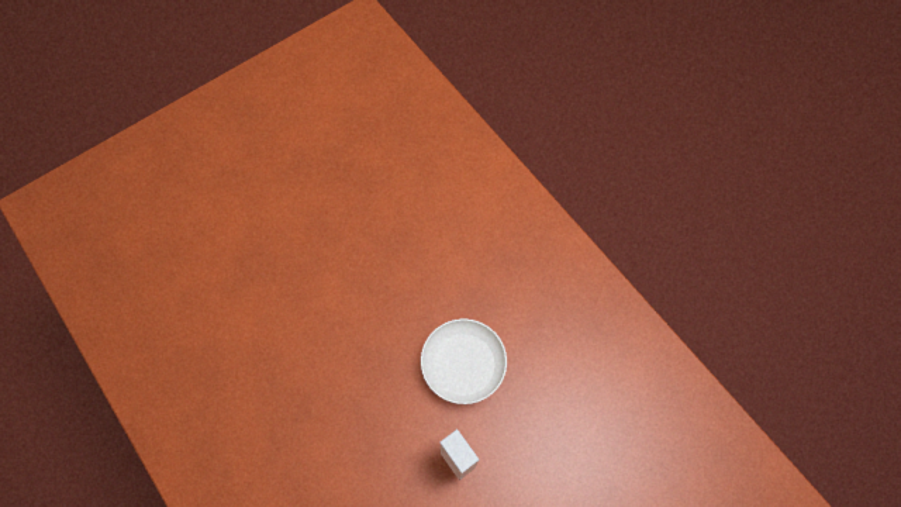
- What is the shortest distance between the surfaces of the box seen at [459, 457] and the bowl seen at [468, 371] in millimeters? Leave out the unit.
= 38
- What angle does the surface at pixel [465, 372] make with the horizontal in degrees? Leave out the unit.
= 0
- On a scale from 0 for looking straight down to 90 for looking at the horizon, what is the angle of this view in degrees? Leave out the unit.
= 22
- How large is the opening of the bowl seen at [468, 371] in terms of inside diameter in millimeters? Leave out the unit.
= 93
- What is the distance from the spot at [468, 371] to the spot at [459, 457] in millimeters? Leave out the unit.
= 147
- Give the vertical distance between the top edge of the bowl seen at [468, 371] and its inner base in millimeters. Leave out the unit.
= 19
